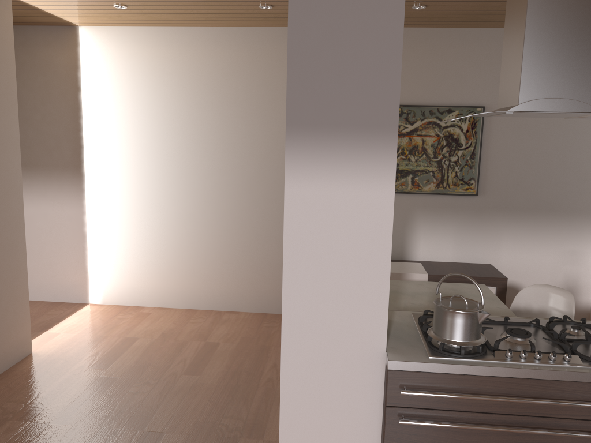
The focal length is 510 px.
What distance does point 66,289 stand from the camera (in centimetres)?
521

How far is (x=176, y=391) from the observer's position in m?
3.44

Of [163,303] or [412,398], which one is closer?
[412,398]

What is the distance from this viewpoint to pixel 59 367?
3.76 meters

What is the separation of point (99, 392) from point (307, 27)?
9.12 ft

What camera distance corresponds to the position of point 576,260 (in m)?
4.69

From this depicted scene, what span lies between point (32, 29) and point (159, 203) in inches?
79.2

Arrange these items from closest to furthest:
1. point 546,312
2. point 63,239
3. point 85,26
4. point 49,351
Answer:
point 546,312 < point 49,351 < point 85,26 < point 63,239

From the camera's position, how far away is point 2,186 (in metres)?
3.57

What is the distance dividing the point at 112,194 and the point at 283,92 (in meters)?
1.94

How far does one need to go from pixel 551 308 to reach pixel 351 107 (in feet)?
6.78

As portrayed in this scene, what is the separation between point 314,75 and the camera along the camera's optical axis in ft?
5.93

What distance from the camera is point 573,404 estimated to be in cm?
179

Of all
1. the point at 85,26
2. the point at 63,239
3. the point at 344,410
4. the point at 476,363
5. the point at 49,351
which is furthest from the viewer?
the point at 63,239

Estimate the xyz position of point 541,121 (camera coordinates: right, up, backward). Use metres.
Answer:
(2.18, 0.89, -4.54)

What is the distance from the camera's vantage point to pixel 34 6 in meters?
4.11

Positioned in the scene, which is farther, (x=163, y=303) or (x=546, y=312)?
(x=163, y=303)

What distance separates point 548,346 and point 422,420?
60 cm

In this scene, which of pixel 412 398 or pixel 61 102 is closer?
pixel 412 398

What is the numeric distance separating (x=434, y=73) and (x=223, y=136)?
6.57 feet

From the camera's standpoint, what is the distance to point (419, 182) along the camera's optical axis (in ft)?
15.4

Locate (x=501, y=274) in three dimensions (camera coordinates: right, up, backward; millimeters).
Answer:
(1754, -450, -4362)

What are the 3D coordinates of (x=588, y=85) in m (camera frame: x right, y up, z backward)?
(1.03, 0.48, -1.80)
